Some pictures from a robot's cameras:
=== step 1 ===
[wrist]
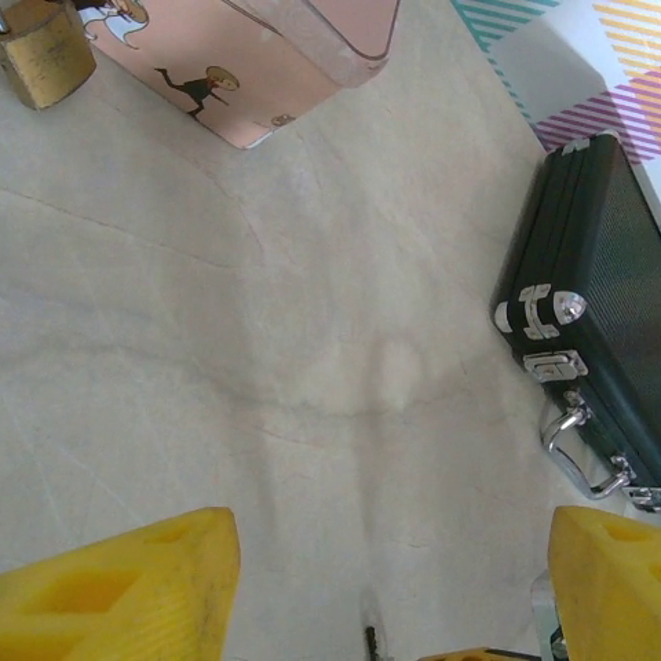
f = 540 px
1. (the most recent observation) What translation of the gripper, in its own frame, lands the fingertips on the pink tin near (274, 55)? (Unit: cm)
4.1cm to the left, 7.7cm up and 14.9cm forward to reach the pink tin near (274, 55).
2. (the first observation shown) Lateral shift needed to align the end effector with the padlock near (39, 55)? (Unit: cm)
Just about 11.3cm to the left.
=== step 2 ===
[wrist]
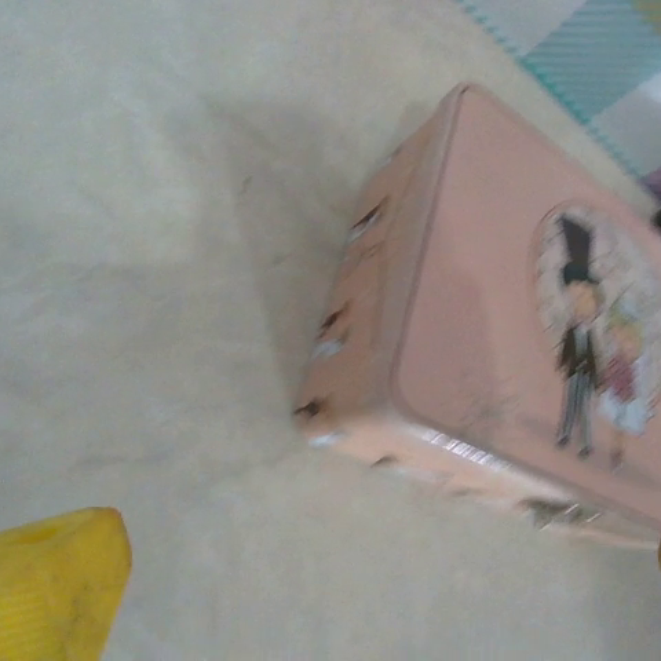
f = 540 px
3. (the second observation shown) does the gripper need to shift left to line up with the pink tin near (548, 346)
No
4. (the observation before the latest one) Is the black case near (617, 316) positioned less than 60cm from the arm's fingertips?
Yes
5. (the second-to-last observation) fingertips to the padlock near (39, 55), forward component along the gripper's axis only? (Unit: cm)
That'd be 12.6cm.
